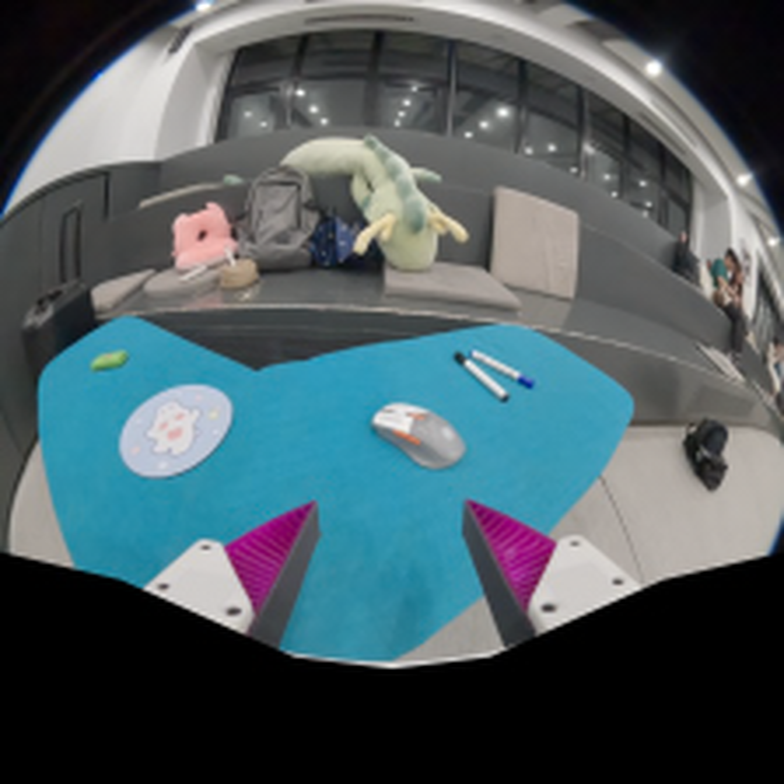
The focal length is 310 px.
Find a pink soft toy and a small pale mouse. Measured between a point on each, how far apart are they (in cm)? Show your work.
Pink soft toy: pixel (201, 239), depth ~ 103.0 cm
Small pale mouse: pixel (428, 439), depth ~ 36.2 cm
Gap across the image ~ 114.7 cm
Depth gap = 103.0 - 36.2 = 66.8 cm
Straight-line distance = sqrt(gap across the image**2 + depth gap**2) = sqrt(114.7**2 + 66.8**2) = 132.7 cm
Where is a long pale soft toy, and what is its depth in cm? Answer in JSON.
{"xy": [407, 225], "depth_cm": 90.0}
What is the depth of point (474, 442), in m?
0.41
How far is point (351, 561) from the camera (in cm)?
25.2
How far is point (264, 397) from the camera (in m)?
0.44
